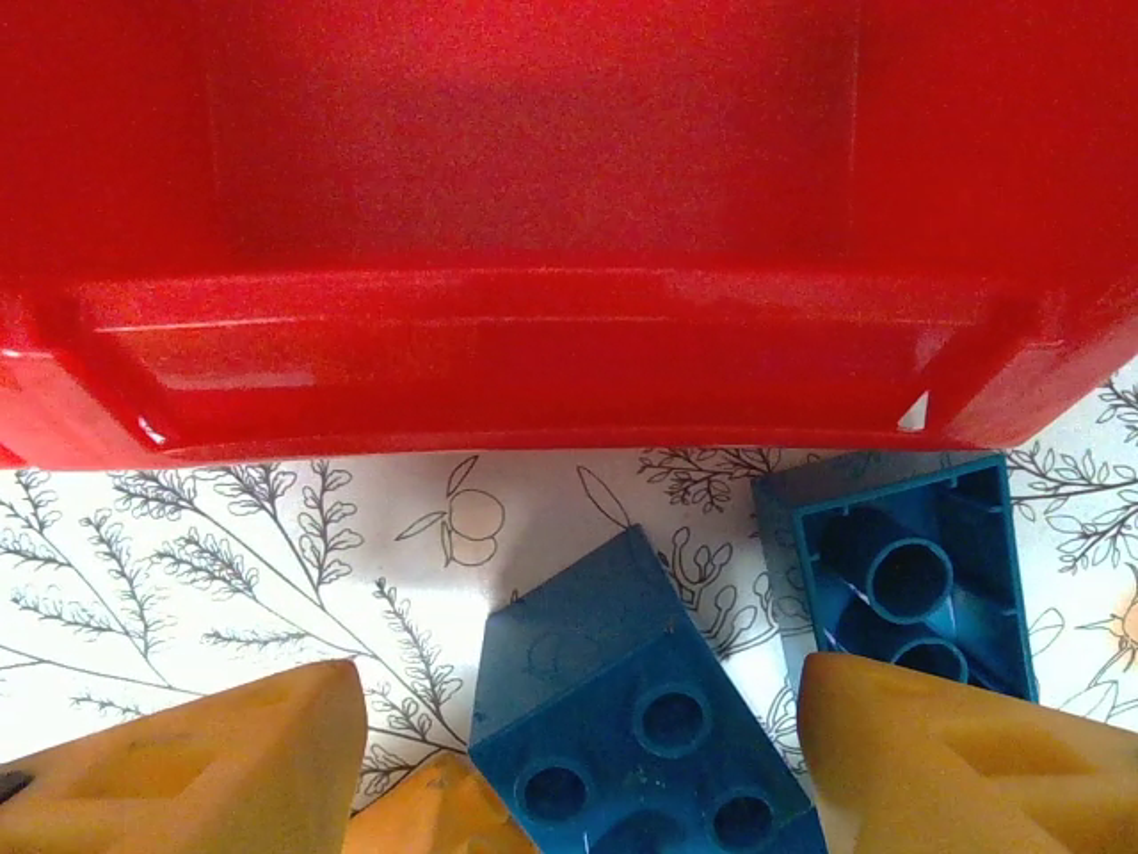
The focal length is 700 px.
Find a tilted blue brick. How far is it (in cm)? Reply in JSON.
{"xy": [632, 712], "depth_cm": 8.0}
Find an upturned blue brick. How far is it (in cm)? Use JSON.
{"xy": [916, 579], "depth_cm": 10.4}
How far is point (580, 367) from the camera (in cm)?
7.4
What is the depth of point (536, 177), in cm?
10.6
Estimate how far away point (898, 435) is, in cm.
8.5
